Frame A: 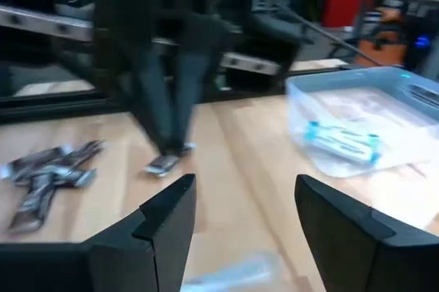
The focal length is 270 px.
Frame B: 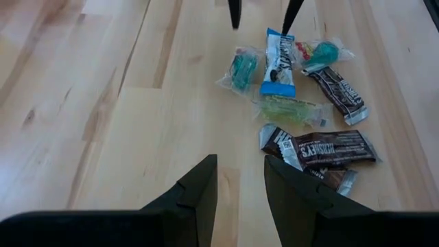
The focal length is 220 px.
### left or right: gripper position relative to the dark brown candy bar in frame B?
left

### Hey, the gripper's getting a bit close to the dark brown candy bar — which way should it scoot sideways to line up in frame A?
left

